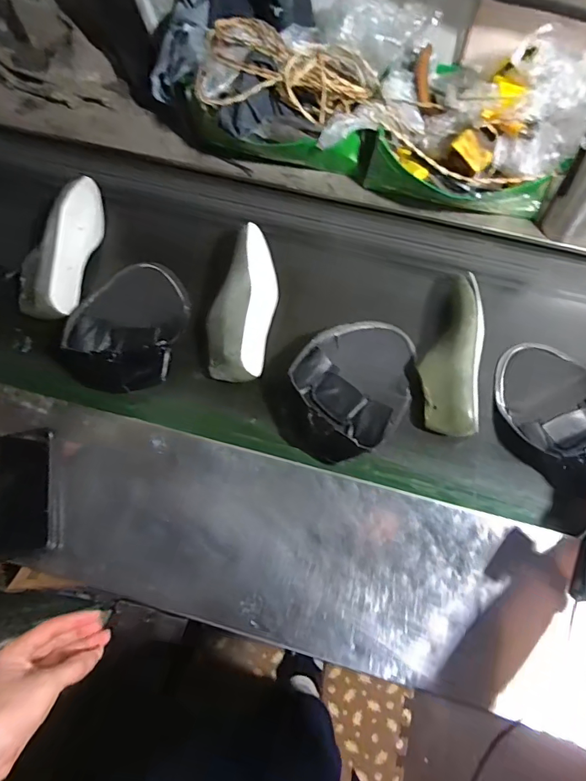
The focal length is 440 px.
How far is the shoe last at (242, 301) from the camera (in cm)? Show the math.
Endpoints: (257, 225), (223, 381)
Actual size ~ 25.1 cm
Apparent size = sqrt((257 - 223)**2 + (381 - 225)**2) = 160 px
Distance from the camera = focal length * actual size / apparent size = 440 * 25.1 / 160 = 69.0 cm
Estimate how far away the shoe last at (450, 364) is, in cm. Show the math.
Endpoints: (455, 274), (444, 436)
Actual size ~ 24.2 cm
Apparent size = sqrt((455 - 444)**2 + (436 - 274)**2) = 162 px
Distance from the camera = focal length * actual size / apparent size = 440 * 24.2 / 162 = 65.7 cm
